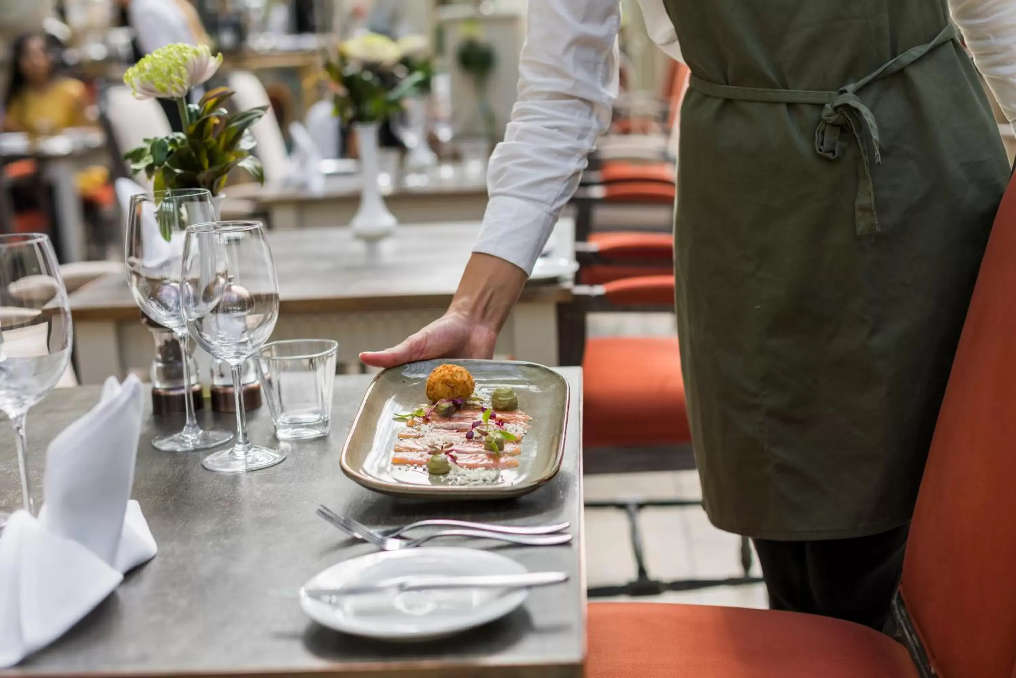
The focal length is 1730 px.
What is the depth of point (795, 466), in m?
1.762
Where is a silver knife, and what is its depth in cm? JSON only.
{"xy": [440, 584], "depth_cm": 120.3}
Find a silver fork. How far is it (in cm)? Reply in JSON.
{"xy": [445, 533], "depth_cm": 131.6}
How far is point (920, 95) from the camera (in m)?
1.692
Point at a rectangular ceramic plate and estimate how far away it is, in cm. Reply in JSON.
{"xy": [413, 394], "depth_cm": 159.2}
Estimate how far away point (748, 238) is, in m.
1.745
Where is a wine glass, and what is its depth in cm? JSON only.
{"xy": [164, 286], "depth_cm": 158.6}
